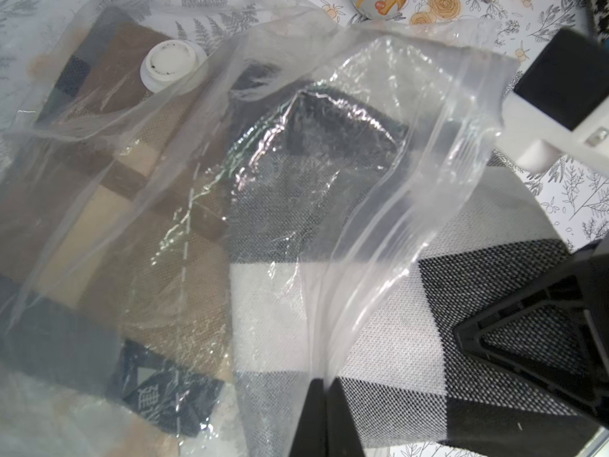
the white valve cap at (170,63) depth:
29.0 cm
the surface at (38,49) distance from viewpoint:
29.4 cm
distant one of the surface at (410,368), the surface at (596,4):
the surface at (596,4)
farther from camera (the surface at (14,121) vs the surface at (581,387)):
the surface at (14,121)
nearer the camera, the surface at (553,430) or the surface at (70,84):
the surface at (553,430)
